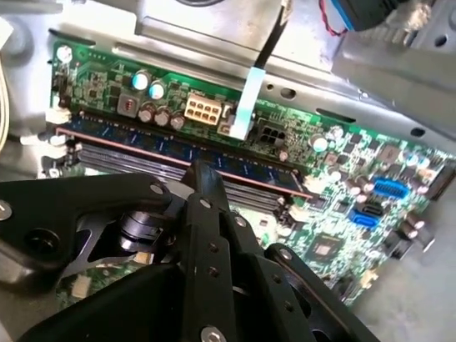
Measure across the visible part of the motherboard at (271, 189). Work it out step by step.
Actual size ~ 23.6 cm
Edge pixels: (58, 124), (434, 239)
Apparent size = sqrt((434 - 58)**2 + (239 - 124)**2) = 393 px
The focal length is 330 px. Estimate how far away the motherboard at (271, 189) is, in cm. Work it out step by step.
Depth = focal length * actual size / apparent size = 330 * 23.6 / 393 = 19.8 cm
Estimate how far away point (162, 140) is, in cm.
18.0
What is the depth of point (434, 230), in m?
0.207
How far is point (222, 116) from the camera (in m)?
0.181
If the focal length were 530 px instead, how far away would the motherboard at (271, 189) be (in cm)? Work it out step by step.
Depth = focal length * actual size / apparent size = 530 * 23.6 / 393 = 31.8 cm
